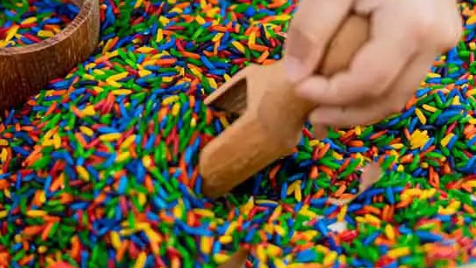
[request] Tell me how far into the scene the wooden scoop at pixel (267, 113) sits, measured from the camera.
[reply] roughly 86.0 centimeters
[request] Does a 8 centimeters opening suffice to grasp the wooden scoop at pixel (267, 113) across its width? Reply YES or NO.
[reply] YES
